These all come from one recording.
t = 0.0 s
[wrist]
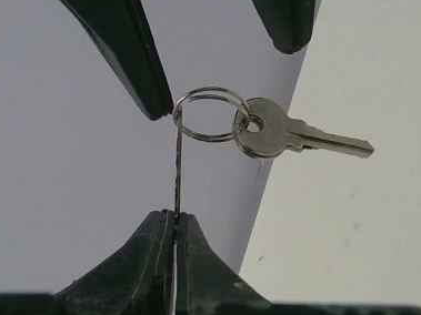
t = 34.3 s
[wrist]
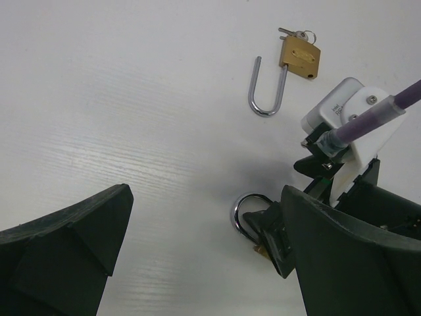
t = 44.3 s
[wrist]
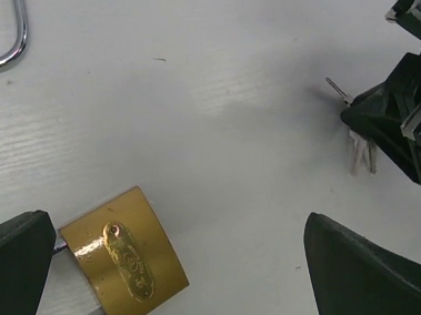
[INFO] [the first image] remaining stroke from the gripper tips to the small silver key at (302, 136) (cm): 0.8
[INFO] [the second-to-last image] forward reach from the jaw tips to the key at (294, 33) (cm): 29.7
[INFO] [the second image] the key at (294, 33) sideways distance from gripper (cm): right 11.8
